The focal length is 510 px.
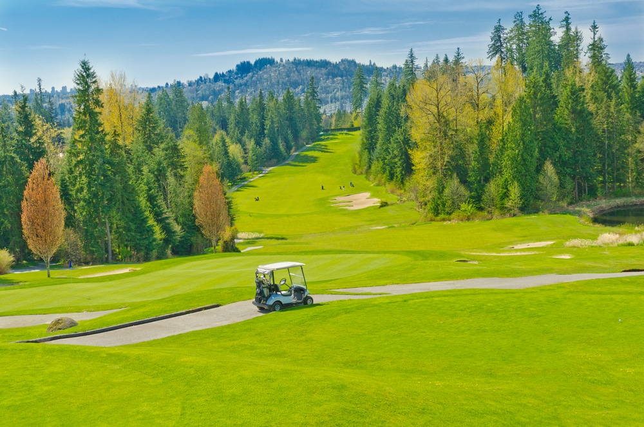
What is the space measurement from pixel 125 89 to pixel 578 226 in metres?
65.7

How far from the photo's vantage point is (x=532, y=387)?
14016 millimetres

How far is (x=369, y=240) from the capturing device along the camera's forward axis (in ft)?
186

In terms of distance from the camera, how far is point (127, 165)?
6238 cm

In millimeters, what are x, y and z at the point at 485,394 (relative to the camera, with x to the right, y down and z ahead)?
(4247, 4700, 13273)

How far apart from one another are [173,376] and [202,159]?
60.8 meters

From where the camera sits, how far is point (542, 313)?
21.4 meters

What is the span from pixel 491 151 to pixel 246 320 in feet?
188

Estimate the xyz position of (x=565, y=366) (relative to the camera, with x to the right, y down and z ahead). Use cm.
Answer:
(754, 473, 1583)

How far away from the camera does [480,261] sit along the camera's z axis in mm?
39438

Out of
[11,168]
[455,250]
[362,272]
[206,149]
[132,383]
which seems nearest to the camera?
[132,383]

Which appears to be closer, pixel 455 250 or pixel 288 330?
pixel 288 330

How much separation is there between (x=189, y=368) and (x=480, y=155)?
208 feet

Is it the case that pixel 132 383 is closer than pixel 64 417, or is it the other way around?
pixel 64 417

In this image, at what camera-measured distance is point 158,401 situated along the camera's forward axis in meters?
12.2

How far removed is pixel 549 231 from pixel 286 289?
125 ft

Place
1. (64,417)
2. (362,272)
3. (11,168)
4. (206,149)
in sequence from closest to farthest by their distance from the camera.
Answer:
(64,417), (362,272), (11,168), (206,149)

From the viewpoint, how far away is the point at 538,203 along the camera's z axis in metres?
68.4

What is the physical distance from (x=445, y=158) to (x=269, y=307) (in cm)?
5517

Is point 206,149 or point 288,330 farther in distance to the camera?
point 206,149

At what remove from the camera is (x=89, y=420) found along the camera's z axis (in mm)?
11250

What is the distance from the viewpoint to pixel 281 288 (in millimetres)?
25047

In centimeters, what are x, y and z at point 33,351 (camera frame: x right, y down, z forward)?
(-941, 449, 1666)
